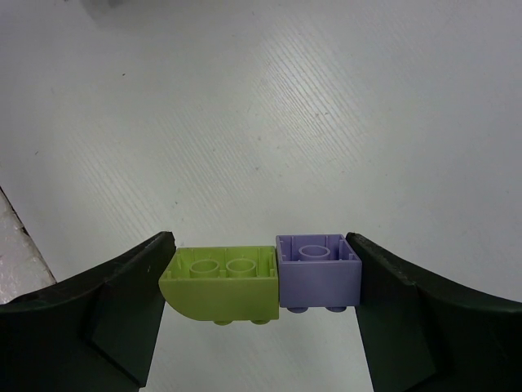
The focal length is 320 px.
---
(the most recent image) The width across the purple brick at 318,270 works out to 0.031m.
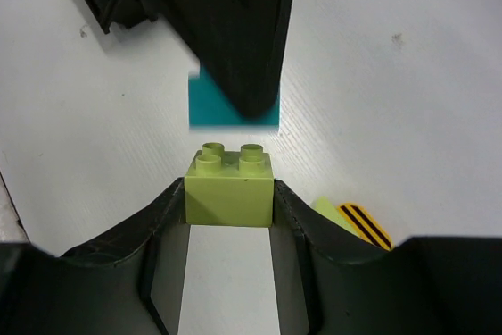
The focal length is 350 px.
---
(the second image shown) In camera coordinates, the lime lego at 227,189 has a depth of 0.125m.
